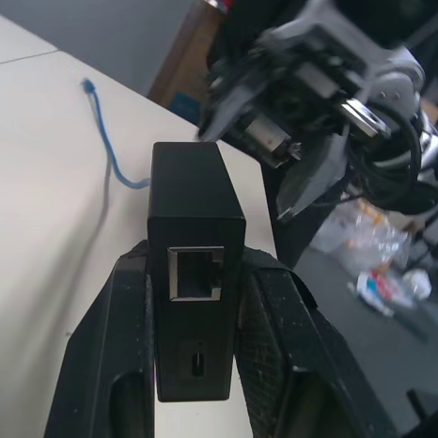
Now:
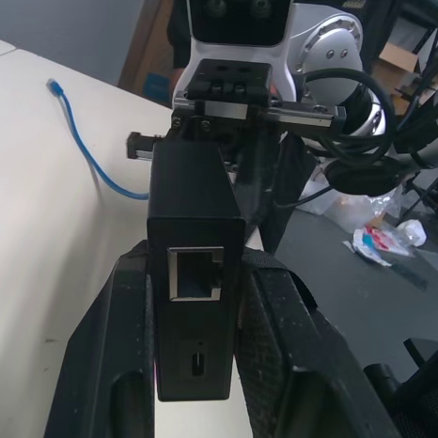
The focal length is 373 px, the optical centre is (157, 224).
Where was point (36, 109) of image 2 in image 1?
[68, 106]
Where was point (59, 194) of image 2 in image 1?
[83, 188]
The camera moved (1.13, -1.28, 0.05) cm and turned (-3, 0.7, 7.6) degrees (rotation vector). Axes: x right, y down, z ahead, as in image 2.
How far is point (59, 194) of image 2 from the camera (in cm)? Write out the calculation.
Same point in image 1: (83, 188)
Lens distortion: small
Without the rotation = (83, 188) rotated by (3, -0.7, -7.6) degrees = (72, 179)
Shift in y = 179 - 194 = -15 px
Pixels from centre = 179 - 224 = -45 px
Depth = (focal length · move down - pixels from centre · move ahead) / shift = (373 · (-1.28) - (-45) · 0.05) / (-15) = (-477.44 - (-2.25)) / (-15) = -475.19 / (-15) = 31.7 cm
